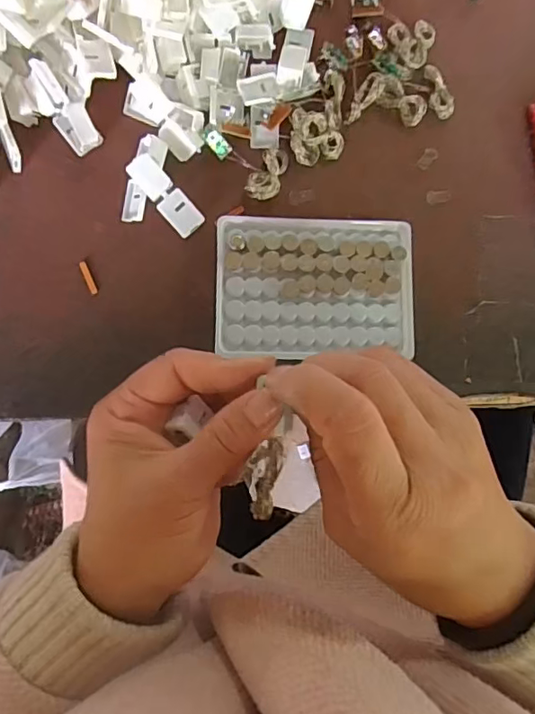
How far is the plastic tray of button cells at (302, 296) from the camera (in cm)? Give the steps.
Edge pixels: (215, 287), (412, 287)
Actual size ~ 13.0 cm
Apparent size = 412 - 215 = 197 px
Focal length ~ 530 px
Distance = focal length * actual size / apparent size = 530 * 13.0 / 197 = 35.0 cm
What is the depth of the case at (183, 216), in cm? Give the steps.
Edge pixels: (165, 195), (196, 230)
Actual size ~ 3.1 cm
Apparent size = sqrt((196 - 165)**2 + (230 - 195)**2) = 47 px
Distance = focal length * actual size / apparent size = 530 * 3.1 / 47 = 35.0 cm
